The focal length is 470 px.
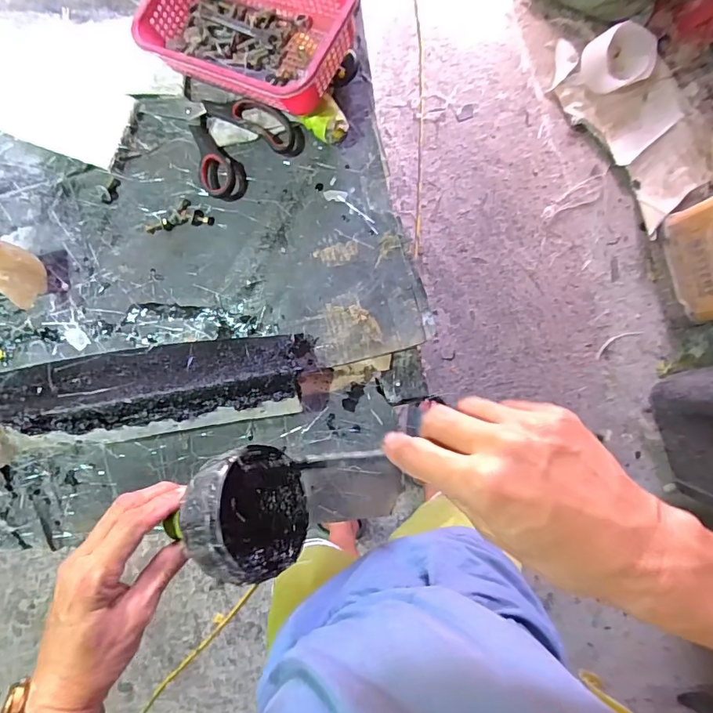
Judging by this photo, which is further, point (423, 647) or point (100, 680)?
point (423, 647)

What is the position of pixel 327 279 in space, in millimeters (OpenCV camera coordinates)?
(-32, -84, 506)

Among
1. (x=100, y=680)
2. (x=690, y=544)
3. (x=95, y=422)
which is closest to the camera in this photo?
(x=690, y=544)

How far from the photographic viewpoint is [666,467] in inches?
49.89

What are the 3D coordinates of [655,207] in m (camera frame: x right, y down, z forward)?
(0.822, -0.410, 1.280)

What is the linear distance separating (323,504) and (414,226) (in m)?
0.98

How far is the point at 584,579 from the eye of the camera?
0.21m

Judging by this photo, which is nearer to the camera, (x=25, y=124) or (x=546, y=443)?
(x=546, y=443)

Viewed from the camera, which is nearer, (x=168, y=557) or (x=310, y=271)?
(x=168, y=557)

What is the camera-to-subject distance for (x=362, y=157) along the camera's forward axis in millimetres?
499

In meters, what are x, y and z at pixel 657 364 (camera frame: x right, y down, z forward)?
(0.826, 0.023, 1.277)

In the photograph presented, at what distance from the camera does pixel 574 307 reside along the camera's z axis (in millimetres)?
1308

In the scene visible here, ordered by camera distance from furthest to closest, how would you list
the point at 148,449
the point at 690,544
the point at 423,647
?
the point at 148,449 > the point at 423,647 > the point at 690,544

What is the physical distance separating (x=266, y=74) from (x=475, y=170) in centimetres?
99.3

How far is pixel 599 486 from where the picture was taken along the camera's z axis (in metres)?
0.22

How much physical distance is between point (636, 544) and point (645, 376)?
1270 millimetres

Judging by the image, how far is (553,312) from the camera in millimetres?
1306

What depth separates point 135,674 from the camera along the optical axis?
127.7cm

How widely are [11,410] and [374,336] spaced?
38.0 cm

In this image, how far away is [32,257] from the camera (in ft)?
1.71

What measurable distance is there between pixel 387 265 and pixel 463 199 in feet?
3.10

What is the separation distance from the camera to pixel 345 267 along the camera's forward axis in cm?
50.2

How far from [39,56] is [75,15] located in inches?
2.54
